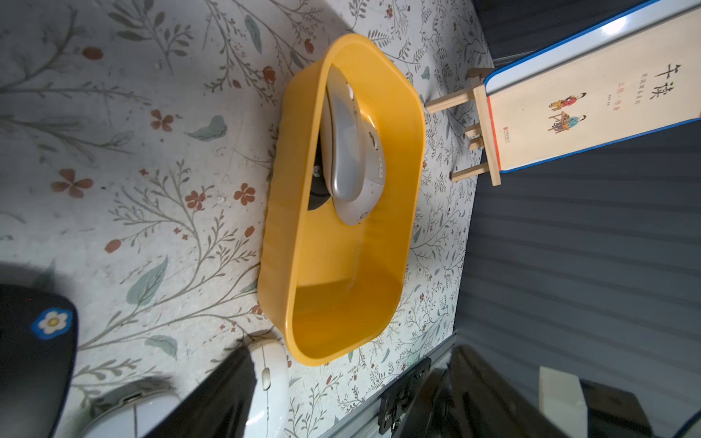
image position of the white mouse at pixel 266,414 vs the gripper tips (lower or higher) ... lower
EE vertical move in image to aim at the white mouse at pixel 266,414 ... down
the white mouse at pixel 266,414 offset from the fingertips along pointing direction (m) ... 0.051
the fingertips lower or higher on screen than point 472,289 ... lower
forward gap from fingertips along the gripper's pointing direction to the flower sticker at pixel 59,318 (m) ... 0.023
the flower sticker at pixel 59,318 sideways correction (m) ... 0.140 left
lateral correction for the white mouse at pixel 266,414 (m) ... 0.068 left
